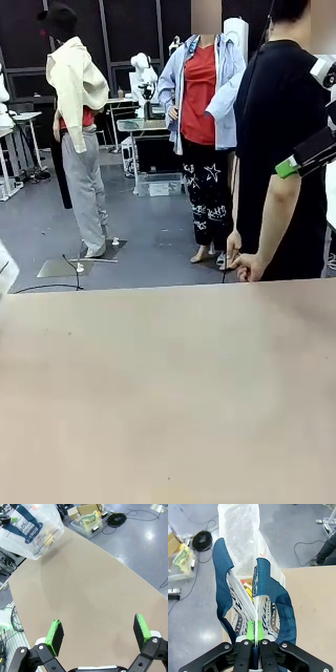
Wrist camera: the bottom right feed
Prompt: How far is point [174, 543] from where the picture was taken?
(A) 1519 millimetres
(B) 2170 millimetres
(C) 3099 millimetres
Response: A

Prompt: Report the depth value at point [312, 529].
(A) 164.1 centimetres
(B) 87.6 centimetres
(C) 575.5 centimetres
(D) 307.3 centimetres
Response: A

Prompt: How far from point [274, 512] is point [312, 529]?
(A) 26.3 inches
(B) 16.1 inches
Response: A

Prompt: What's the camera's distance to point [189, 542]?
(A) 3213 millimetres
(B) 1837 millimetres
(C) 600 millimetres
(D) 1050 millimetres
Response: B

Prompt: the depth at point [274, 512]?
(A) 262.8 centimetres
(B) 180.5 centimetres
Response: B

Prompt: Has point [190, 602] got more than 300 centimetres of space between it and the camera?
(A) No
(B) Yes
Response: A

